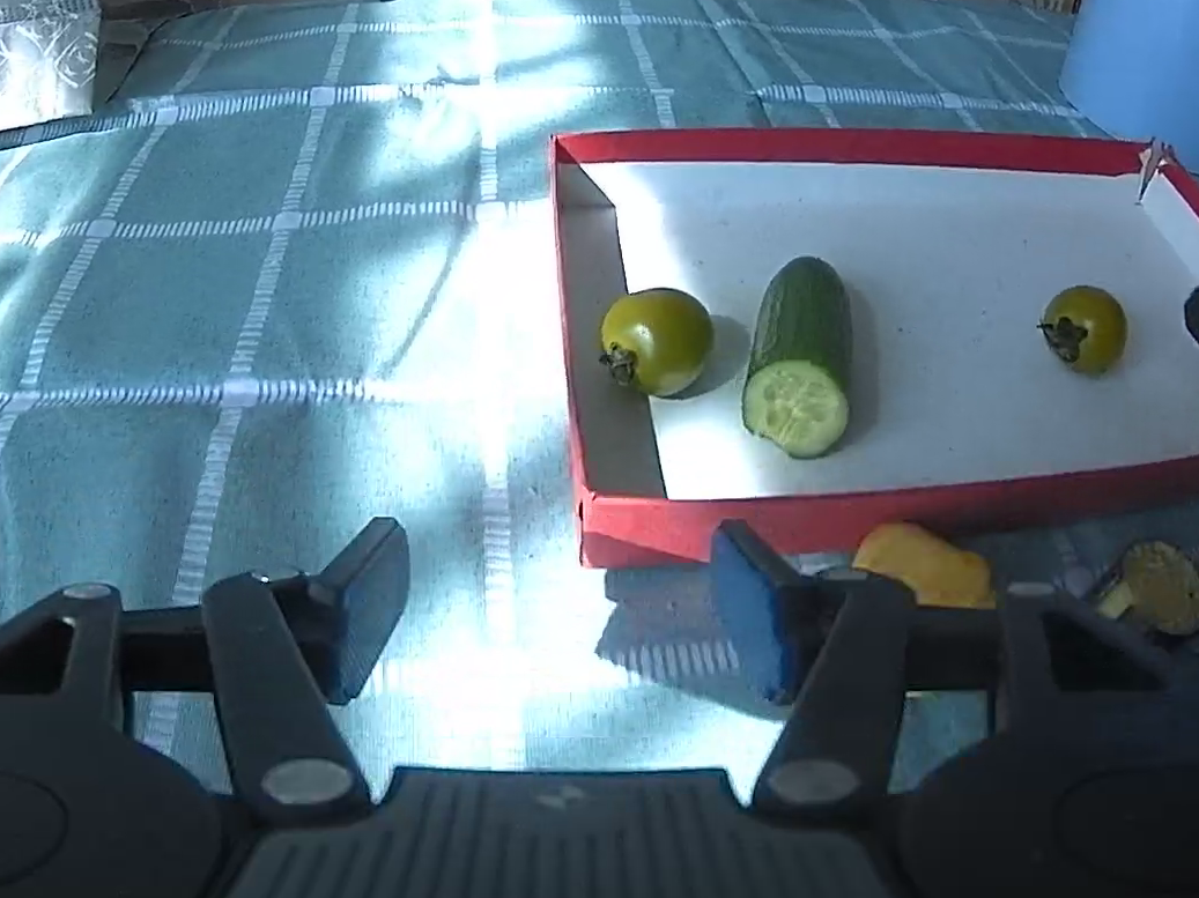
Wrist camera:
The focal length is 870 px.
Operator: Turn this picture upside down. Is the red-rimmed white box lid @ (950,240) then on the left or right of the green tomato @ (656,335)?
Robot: left
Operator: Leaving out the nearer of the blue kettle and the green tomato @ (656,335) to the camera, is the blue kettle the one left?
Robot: yes
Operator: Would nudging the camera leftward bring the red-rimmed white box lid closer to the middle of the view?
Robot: no
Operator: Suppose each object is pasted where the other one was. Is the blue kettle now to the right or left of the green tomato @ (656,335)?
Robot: left
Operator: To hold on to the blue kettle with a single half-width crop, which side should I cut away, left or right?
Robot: left
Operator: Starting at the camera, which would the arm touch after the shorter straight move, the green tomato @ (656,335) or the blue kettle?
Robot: the green tomato
